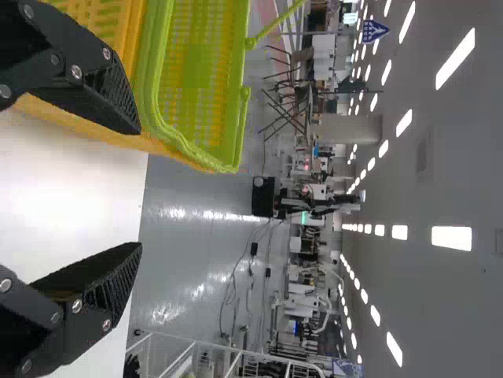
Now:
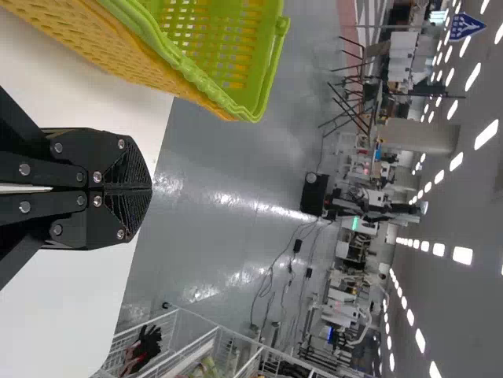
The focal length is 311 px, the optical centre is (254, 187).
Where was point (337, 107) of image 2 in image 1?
[273, 111]
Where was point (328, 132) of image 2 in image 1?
[268, 136]
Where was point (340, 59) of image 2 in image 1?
[270, 65]
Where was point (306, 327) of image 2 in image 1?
[273, 325]
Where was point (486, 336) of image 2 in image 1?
[427, 300]
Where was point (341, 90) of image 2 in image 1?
[275, 95]
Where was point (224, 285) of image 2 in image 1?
[191, 301]
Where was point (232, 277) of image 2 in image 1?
[197, 291]
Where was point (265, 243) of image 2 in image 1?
[224, 252]
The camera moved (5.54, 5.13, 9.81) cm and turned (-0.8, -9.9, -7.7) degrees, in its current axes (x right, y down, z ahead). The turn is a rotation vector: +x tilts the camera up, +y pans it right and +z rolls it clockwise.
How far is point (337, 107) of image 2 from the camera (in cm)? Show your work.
In image 1: (273, 111)
Lens distortion: small
Without the rotation = (273, 111) rotated by (0.8, 9.9, 7.7) degrees = (339, 111)
Disparity in y = 111 − 107 = 4 px, too small to triangulate
Depth ≈ 547.9 cm
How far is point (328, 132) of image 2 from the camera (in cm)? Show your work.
In image 1: (268, 136)
Lens distortion: small
Without the rotation = (268, 136) rotated by (0.8, 9.9, 7.7) degrees = (330, 136)
Disparity in y = 136 − 132 = 4 px, too small to triangulate
Depth ≈ 510.3 cm
